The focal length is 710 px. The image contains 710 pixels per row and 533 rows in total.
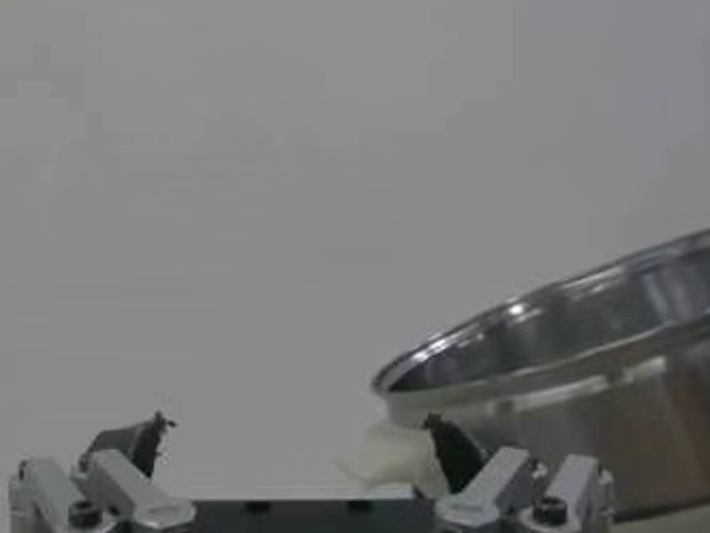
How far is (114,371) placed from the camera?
2.171 ft

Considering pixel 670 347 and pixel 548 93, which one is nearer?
pixel 670 347

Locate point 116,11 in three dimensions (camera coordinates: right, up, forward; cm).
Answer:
(-24.3, 25.9, 69.4)

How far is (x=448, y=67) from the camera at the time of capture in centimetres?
81.2

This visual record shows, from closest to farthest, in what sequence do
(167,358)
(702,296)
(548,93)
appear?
(702,296), (167,358), (548,93)

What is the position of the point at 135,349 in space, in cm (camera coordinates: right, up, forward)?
(-21.6, -8.2, 66.9)

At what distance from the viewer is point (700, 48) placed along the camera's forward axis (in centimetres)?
91.9

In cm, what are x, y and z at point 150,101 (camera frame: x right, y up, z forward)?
(-20.8, 16.7, 69.8)

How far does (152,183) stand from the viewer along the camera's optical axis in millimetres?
691

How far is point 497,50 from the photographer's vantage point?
2.739ft

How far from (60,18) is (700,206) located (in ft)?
2.447

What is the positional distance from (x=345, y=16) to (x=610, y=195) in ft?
1.193

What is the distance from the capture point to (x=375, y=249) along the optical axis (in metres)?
0.760

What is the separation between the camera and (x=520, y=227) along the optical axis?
32.00 inches

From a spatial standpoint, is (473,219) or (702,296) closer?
(702,296)

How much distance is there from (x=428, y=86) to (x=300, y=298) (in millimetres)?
278

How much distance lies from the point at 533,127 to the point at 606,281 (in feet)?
1.130

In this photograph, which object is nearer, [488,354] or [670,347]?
[670,347]

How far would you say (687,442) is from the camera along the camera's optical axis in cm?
29.0

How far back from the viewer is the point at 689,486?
0.290m

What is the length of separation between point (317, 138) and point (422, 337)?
0.780 ft

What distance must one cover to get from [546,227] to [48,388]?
558 mm

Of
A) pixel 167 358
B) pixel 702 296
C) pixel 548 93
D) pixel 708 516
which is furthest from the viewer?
pixel 548 93
